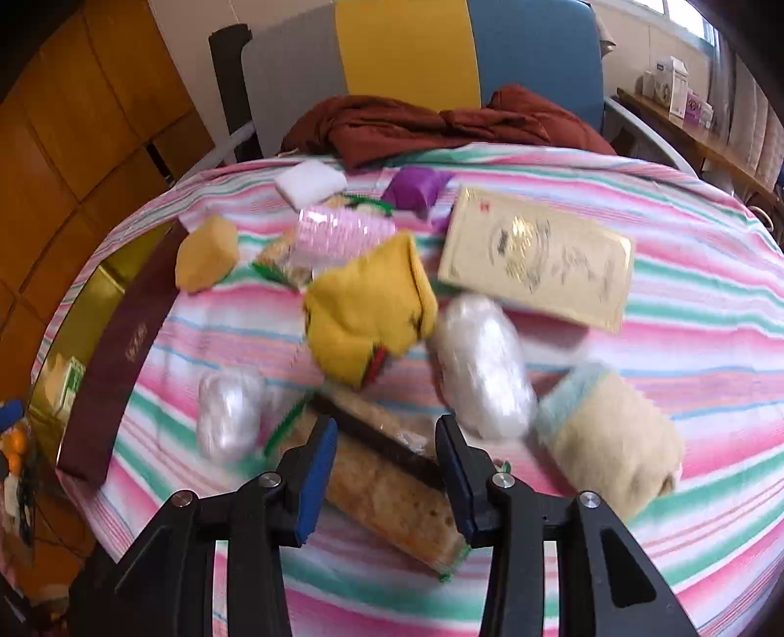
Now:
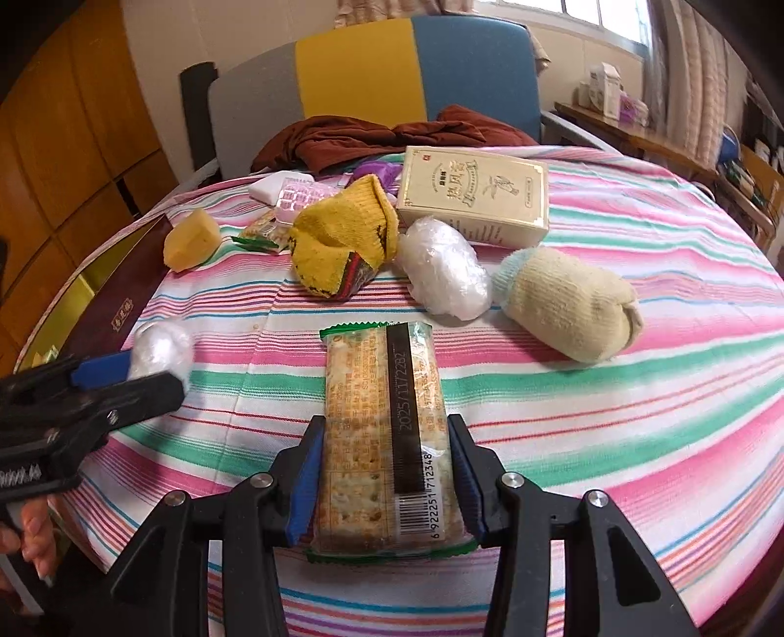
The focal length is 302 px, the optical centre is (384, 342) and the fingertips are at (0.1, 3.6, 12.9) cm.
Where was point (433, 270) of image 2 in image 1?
[471, 382]
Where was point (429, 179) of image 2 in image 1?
[486, 242]
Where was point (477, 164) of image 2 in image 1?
[550, 227]
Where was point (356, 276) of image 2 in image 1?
[381, 367]
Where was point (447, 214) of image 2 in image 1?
[501, 296]
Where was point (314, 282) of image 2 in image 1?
[331, 369]
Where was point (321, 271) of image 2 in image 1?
[339, 361]
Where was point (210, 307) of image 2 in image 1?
[222, 355]
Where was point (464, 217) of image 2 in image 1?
[522, 304]
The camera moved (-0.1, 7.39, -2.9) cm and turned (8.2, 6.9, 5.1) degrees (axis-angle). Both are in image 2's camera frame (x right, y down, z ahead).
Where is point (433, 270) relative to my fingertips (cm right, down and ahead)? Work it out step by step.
Same point in image 1: (471, 382)
Lens distortion: small
Corrected for the turn = (471, 382) rotated by (-8.2, -6.9, -5.1) degrees = (440, 419)
Parallax in y = 419 − 270 = 149 px
Pixels from centre = 419 − 342 = 77 px
Depth = (focal length × move down − pixels from centre × move ahead) ÷ parallax = (302 × 7.39 − 77 × (-2.9)) ÷ 149 = (2231.78 − (-223.3)) ÷ 149 = 2455.08 ÷ 149 = 16.5 cm
Right of the camera ≈ 2.8 cm
Down from the camera ≈ -4.0 cm
From the fingertips = (right, down, depth) − fingertips = (2.8, -4.0, 16.5) − (0.1, 3.6, 12.9) = (2.7, -7.6, 3.6) cm
Between the fingers? no
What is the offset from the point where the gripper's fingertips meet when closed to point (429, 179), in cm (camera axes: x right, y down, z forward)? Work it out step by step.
Same point in image 1: (486, 242)
Lens distortion: too large to triangulate
Depth by eye ≈ 17.3 cm
Right of the camera ≈ 3.0 cm
Down from the camera ≈ -10.5 cm
From the fingertips = (right, down, depth) − fingertips = (3.0, -10.5, 17.3) − (0.1, 3.6, 12.9) = (2.9, -14.1, 4.4) cm
Between the fingers? no
